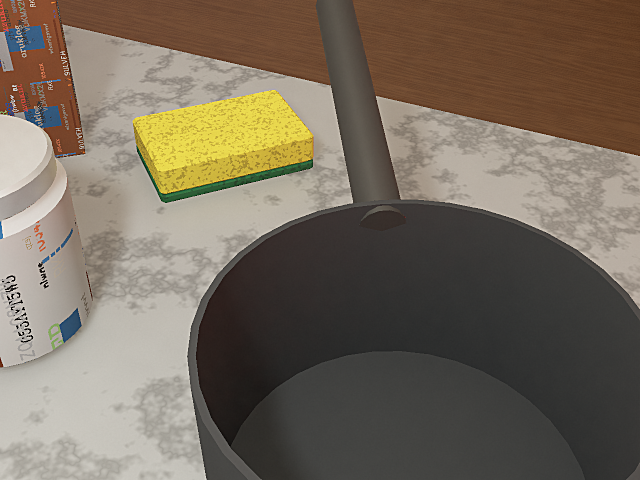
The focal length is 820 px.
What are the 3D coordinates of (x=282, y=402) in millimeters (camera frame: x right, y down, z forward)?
(-18, 77, 390)

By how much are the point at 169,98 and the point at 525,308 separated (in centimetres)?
35.4

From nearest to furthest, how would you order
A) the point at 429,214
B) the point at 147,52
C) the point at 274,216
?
the point at 429,214
the point at 274,216
the point at 147,52

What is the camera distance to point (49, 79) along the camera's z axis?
52.0cm

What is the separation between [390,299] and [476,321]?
0.042 m

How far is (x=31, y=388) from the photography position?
1.311 ft

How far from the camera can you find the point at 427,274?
384 mm

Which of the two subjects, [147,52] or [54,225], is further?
[147,52]

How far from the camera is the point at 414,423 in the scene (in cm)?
38.1

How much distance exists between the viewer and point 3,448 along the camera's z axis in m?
0.372

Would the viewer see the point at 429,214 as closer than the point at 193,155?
Yes

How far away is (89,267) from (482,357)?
22.6 cm

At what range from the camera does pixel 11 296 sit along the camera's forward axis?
0.379 meters

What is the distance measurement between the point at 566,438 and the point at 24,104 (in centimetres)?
38.1

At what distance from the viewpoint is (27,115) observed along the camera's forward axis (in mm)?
531

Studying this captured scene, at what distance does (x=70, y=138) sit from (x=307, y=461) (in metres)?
0.297

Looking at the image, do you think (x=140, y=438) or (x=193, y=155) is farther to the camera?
(x=193, y=155)

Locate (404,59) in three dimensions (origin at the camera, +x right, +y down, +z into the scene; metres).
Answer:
(0.247, -0.527, 2.398)

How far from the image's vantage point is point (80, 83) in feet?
2.093

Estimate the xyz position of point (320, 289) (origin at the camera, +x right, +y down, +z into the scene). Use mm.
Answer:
(0, 23, 380)

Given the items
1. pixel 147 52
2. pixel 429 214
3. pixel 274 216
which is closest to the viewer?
pixel 429 214

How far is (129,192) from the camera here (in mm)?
527

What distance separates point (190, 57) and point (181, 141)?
174 millimetres
